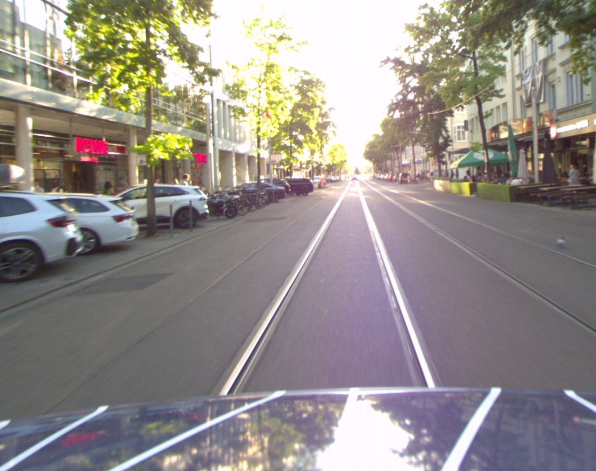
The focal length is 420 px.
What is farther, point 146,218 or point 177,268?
point 146,218

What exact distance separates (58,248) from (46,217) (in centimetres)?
61

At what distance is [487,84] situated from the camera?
24088 mm

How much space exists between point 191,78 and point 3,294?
308 inches

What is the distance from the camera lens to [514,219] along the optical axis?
42.2 feet

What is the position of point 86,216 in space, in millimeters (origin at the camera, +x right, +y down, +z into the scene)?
(-4831, -534, 10636)

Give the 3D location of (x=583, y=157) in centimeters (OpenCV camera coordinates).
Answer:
(2112, -568, 2775)

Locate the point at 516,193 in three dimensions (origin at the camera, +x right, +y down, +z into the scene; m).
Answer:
(10.77, -2.03, 19.09)

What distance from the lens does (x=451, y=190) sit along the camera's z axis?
1244 inches

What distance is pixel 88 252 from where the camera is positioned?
1068 cm

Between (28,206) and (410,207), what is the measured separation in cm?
1497

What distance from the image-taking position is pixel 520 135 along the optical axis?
79.3 feet

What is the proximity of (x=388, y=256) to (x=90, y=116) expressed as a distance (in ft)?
43.7

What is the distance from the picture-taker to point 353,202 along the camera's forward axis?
991 inches

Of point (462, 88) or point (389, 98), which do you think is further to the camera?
point (389, 98)

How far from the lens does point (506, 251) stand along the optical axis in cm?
807

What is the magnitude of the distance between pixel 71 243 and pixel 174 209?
643 cm

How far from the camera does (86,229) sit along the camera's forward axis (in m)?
10.6

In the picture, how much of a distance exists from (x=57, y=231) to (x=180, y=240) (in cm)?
503

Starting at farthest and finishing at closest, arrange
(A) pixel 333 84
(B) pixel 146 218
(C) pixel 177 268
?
(A) pixel 333 84 → (B) pixel 146 218 → (C) pixel 177 268

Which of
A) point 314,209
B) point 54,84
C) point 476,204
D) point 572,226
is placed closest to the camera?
point 572,226

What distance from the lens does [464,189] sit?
27.6m
